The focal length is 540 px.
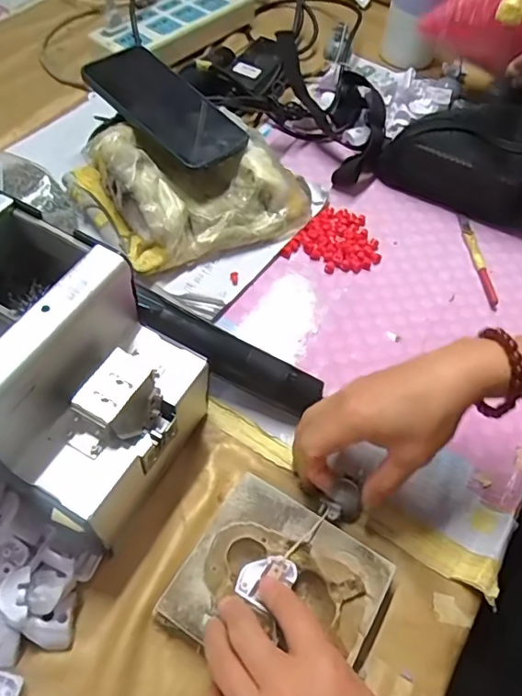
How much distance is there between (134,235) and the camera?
1.594 ft

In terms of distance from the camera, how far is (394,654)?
1.123 ft

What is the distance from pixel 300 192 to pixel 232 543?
35.4 cm

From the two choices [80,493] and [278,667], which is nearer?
[278,667]

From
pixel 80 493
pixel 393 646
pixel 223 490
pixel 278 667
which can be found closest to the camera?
pixel 278 667

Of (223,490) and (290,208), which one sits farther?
(290,208)

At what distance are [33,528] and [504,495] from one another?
332 mm

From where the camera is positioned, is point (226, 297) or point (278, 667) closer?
point (278, 667)

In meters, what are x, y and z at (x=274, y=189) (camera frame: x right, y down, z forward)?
(0.013, -0.154, 0.526)

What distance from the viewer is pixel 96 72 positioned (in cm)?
56.0

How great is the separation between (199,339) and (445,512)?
0.221 metres

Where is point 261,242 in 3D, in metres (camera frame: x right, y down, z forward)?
(0.000, -0.101, 0.519)

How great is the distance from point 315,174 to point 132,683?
512mm

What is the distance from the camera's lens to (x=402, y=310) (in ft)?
1.634

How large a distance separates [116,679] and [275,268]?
0.349 meters

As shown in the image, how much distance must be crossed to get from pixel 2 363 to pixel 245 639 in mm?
188

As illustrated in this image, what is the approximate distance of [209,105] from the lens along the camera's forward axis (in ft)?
1.854

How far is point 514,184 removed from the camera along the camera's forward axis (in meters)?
0.527

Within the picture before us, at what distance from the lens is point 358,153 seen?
0.613 metres

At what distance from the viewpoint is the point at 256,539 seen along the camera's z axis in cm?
34.9

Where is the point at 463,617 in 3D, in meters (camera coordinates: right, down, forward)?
(0.133, 0.177, 0.356)

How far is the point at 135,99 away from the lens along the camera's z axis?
21.86 inches

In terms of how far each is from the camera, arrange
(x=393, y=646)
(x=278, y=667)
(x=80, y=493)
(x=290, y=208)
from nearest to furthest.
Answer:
(x=278, y=667), (x=80, y=493), (x=393, y=646), (x=290, y=208)
